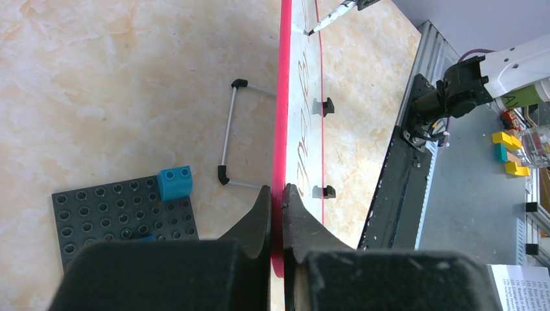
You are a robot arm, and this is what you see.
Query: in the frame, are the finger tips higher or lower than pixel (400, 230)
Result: higher
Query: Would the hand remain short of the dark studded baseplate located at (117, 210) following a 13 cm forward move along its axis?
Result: no
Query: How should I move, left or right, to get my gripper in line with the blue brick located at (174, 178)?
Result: left
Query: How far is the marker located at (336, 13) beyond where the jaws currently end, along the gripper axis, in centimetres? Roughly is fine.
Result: 20 cm
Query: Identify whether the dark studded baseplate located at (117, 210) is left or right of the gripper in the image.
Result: left
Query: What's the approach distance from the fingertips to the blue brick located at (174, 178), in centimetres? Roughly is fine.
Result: 9 cm
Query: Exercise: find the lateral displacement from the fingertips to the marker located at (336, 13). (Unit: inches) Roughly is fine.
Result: 2 in right
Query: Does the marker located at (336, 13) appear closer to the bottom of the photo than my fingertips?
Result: no
